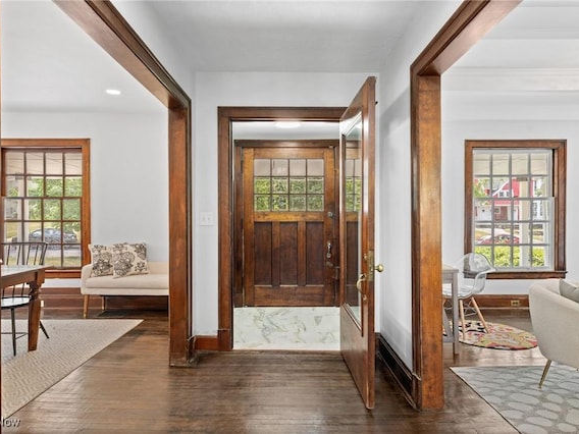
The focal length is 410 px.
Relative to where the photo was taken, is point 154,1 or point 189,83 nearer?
point 154,1

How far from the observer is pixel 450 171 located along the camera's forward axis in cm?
502

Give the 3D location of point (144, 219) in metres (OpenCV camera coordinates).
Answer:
(-1.90, 0.03, 5.39)

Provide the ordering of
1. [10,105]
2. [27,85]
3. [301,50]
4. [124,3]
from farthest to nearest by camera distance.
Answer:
[10,105] → [27,85] → [301,50] → [124,3]

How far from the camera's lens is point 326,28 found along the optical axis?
2.81 m

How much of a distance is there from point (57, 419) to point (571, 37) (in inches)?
170

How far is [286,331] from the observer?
433 centimetres

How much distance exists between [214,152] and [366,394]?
7.54 feet

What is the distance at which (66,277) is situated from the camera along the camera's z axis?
17.4 ft

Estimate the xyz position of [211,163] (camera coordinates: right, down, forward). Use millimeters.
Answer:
(-687, -471, 3635)

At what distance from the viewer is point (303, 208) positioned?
550 cm

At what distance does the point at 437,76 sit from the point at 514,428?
207 centimetres

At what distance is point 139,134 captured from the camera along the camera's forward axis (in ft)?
17.6

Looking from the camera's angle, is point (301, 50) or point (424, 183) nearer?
point (424, 183)

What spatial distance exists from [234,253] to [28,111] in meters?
3.16

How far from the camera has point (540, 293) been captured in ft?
9.44

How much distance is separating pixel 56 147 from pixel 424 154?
4832 millimetres

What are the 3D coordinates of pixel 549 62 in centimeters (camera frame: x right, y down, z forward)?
(235, -139, 372)

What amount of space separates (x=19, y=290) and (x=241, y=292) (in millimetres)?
2818

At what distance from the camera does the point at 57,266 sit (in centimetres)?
545

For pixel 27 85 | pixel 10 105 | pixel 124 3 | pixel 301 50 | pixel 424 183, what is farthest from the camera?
pixel 10 105

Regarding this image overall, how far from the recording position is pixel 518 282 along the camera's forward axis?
5.02 m

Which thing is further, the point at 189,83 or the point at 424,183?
the point at 189,83
